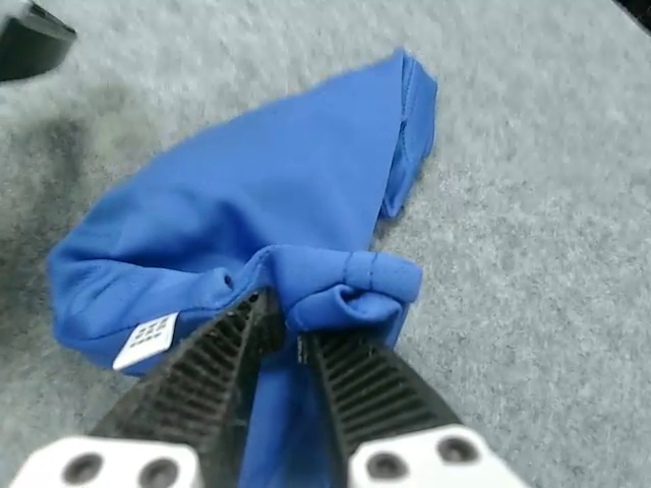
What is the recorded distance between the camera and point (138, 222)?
0.185 metres

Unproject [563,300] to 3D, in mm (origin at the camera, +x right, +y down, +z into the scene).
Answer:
(133, 34, 253)

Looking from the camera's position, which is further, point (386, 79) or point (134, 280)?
point (386, 79)

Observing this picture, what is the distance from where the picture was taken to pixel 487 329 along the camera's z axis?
0.240 meters

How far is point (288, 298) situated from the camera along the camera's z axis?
0.122m

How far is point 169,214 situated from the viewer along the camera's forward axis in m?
0.191

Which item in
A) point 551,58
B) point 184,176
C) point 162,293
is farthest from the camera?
point 551,58

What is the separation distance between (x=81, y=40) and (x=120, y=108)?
0.049m

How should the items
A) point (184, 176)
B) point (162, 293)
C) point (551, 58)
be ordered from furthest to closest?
1. point (551, 58)
2. point (184, 176)
3. point (162, 293)

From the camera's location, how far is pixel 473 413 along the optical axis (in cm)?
22.3

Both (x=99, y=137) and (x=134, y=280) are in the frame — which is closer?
(x=134, y=280)

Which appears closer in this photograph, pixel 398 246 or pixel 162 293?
pixel 162 293

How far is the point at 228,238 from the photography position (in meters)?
0.199

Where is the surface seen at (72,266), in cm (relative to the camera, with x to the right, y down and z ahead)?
(-8.8, 1.0, 16.6)

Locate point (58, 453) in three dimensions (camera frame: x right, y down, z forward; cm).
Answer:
(-4.1, 3.4, 7.2)

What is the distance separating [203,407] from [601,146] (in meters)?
0.304

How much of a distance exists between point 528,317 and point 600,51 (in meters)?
0.212

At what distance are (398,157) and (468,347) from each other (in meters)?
0.105

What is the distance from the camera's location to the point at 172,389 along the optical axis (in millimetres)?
92

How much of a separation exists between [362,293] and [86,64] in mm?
223

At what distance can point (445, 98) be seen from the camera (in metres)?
0.289

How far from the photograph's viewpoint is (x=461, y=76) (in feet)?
0.976

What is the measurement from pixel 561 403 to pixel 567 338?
34 millimetres
